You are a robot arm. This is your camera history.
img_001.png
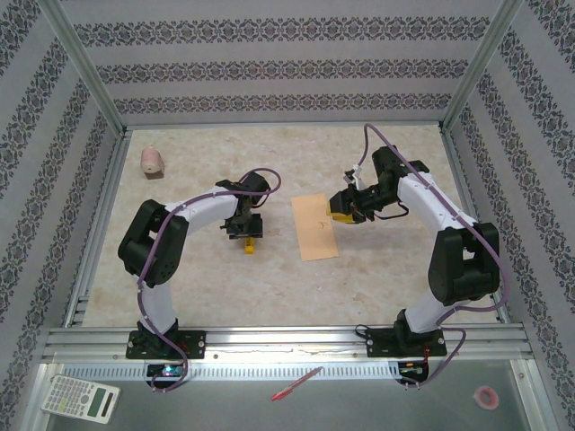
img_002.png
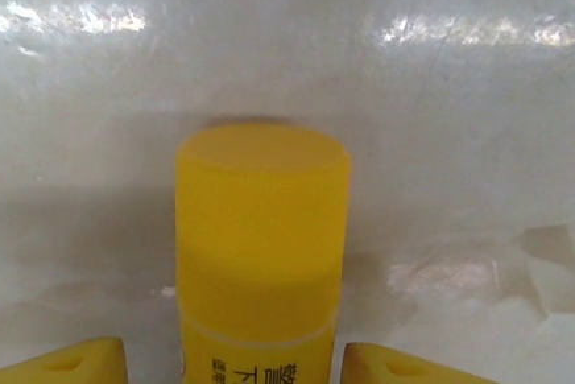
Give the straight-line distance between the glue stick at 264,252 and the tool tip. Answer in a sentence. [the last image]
The glue stick at 264,252 is located 36 millimetres from the end effector's fingertips.
